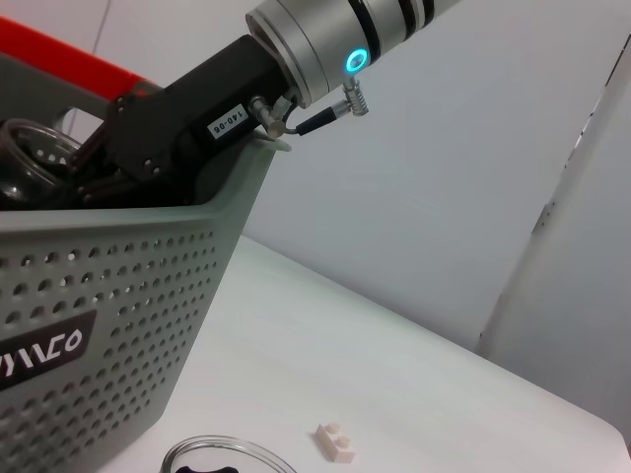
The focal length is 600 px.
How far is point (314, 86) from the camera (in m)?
0.296
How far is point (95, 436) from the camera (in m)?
0.282
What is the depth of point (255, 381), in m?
0.486
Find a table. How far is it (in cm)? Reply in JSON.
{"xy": [424, 393], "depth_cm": 60.4}
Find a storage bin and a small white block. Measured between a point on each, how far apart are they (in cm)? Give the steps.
Storage bin: at (109, 325), depth ≈ 24.9 cm
Small white block: at (333, 442), depth ≈ 42.7 cm
Difference across the image ≈ 14.7 cm
Depth difference = 42.7 - 24.9 = 17.8 cm
Distance = √(difference across the image² + depth difference²) = √(14.7² + 17.8²) = 23.1 cm
